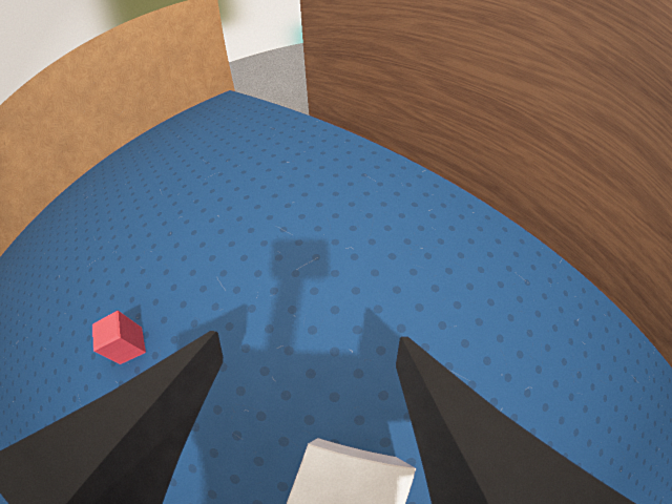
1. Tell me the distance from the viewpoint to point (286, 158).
That's 11.8 inches.
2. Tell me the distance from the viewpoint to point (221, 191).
That's 10.5 inches.
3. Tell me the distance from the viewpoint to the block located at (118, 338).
That's 5.2 inches.
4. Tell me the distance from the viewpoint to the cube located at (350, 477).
That's 3.3 inches.
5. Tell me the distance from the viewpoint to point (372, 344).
That's 6.6 inches.
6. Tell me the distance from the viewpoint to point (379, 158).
That's 11.6 inches.
